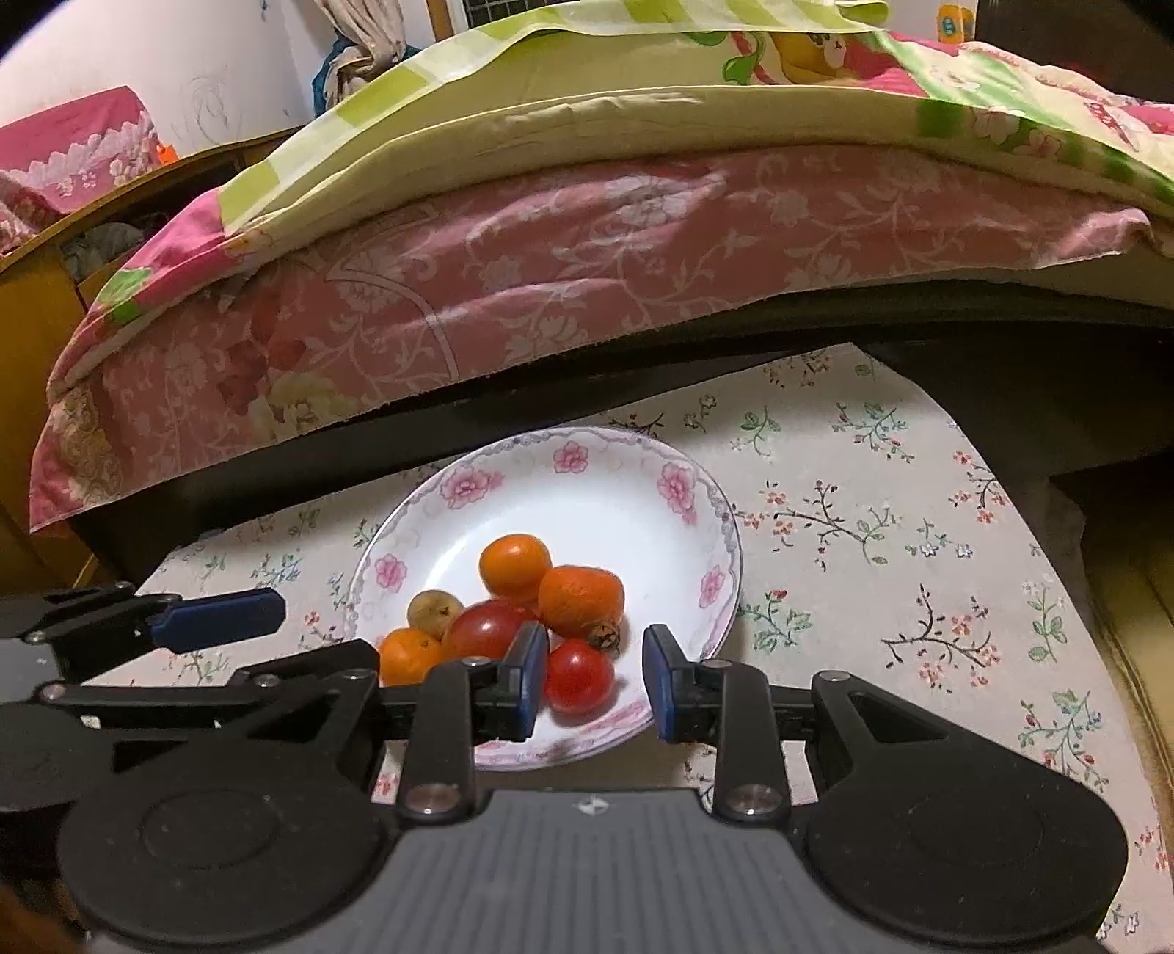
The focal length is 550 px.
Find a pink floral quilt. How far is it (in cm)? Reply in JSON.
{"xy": [470, 282], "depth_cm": 27.7}
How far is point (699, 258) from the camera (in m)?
0.27
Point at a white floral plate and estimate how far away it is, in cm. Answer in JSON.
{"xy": [617, 501], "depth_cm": 27.8}
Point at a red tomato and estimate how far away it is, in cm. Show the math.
Pixel: (580, 677)
Edge pixels: (579, 639), (579, 715)
Size in the image = 715 − 639 = 76 px
True size ≈ 2.9 cm
Distance from the camera = focal length × true size / size in the image = 550 × 2.9 / 76 = 21.0 cm
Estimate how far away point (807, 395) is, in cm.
29.9
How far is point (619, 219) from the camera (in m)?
0.26
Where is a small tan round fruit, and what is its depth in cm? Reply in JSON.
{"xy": [434, 610], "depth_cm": 23.0}
